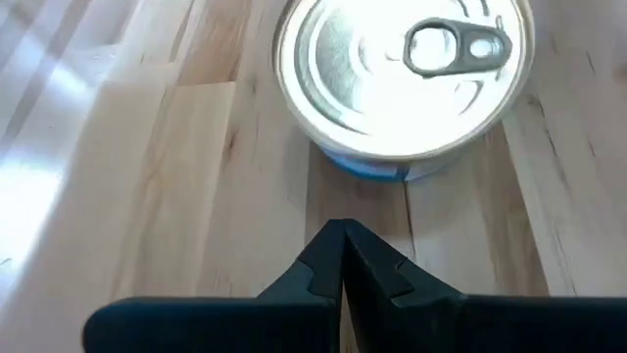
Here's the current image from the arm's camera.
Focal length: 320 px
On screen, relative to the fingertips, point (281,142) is higher.
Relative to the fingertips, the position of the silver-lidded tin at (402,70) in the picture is higher.
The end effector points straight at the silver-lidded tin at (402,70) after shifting 1 in to the right and 2 in up.
